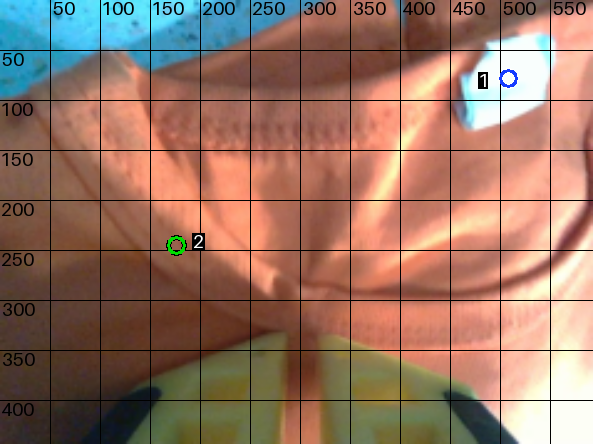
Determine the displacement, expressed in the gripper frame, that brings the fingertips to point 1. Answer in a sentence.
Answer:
It's 4.6 centimetres to the right, 6.5 centimetres up and 1.9 centimetres forward.
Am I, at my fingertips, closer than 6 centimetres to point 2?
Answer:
Yep
